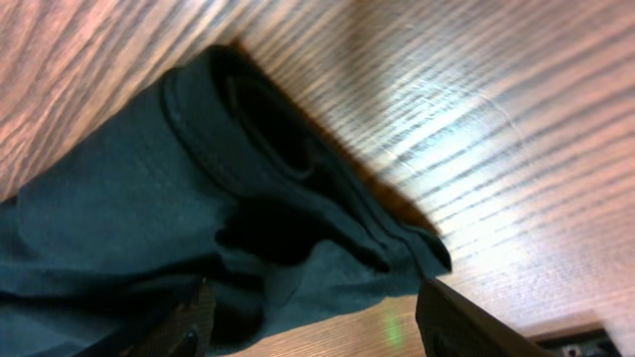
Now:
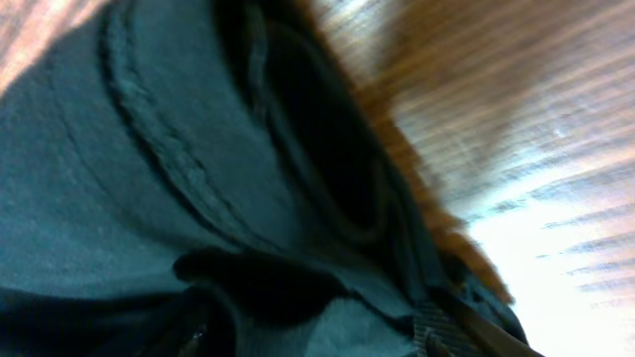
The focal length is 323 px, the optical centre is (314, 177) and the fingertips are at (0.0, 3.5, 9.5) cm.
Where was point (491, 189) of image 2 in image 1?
[390, 149]
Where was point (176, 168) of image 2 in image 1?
[201, 154]
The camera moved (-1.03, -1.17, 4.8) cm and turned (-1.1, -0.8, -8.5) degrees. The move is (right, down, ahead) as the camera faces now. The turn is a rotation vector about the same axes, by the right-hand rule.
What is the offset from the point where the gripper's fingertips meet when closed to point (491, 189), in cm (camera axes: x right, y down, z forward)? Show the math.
Same point in image 1: (390, 149)
Lens distortion: small
Without the rotation = (390, 149) rotated by (1.1, 0.8, 8.5) degrees = (399, 155)
Parallax in x = 399 − 491 = -92 px
Pixels from centre = 399 − 314 = 85 px
Depth = (focal length × move right − pixels from centre × move ahead) ÷ parallax = (323 × (-1.03) − 85 × 4.8) ÷ (-92) = (-332.69 − 408) ÷ (-92) = -740.69 ÷ (-92) = 8.1 cm
Right of the camera = (x − centre x) × depth ÷ focal length = (491 − 314) × 8.1 ÷ 323 = 4.4 cm
Down from the camera = (y − centre y) × depth ÷ focal length = (189 − 177) × 8.1 ÷ 323 = 0.3 cm
Offset = (right, down, depth) − fingertips = (4.4, 0.3, 8.1) − (0.0, 3.5, 9.5) = (4.4, -3.2, -1.4) cm
Would the fingertips close on that exact spot? no
